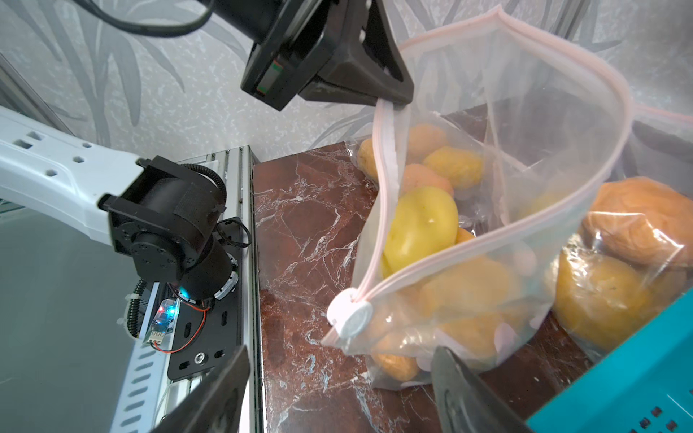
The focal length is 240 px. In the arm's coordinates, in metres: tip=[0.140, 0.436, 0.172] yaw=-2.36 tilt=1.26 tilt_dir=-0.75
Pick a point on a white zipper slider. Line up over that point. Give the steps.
White zipper slider: pixel (350, 315)
Going straight down, the gripper lands at: (360, 425)
Offset right in the image: about 0.003 m
Offset up in the image: about 0.028 m
Image right, in the arm's axes = (cos(yaw), sin(yaw)) = (cos(-2.36), sin(-2.36)) = (-0.710, -0.704)
Image up, in the arm's axes = (-sin(yaw), cos(yaw)) = (0.704, -0.710)
Move = offset right * image right + offset up * image up = 0.003 * (-0.710, -0.704) + 0.028 * (0.704, -0.710) = (0.018, -0.022) m
Goal = tip + move = (0.140, 0.436) + (0.018, -0.022) = (0.158, 0.414) m
Distance to move = sqrt(0.018^2 + (-0.022)^2) = 0.028 m
Lined up to begin with (within 0.02 m)? 0.028 >= 0.02, so no
